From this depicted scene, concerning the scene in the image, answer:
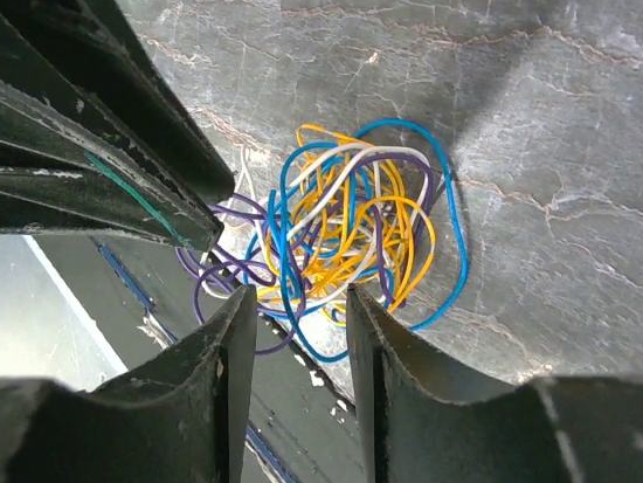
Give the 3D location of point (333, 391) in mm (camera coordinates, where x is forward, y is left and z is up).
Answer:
(208, -5, -68)

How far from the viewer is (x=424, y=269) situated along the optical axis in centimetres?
17.3

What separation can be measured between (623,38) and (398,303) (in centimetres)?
10.9

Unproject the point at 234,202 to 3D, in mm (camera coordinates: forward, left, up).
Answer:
(225, 43, 19)

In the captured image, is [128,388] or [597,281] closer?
[128,388]

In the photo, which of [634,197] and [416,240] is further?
[416,240]

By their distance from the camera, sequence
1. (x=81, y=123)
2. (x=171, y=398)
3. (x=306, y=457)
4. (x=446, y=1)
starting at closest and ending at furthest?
(x=171, y=398)
(x=81, y=123)
(x=446, y=1)
(x=306, y=457)

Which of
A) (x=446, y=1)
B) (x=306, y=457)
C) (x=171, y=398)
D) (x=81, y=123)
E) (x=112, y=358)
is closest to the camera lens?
(x=171, y=398)

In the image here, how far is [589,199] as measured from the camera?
142mm

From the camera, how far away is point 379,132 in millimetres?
177

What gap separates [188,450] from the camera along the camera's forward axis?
0.064 metres

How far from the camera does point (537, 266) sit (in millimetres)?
154

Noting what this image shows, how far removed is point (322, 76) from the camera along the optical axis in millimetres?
187

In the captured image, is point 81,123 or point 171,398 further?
point 81,123

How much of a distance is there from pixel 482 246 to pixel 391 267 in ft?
0.111

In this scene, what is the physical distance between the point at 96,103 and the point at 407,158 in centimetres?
10.8

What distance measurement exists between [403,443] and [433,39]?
139mm

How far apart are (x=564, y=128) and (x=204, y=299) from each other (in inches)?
7.34

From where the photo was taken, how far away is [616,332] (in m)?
0.144

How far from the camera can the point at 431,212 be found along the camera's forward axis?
0.559 feet

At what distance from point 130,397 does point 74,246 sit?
28.7 cm

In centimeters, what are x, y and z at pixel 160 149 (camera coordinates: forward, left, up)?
(12.1, 4.3, 2.5)

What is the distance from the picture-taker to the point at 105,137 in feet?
0.323
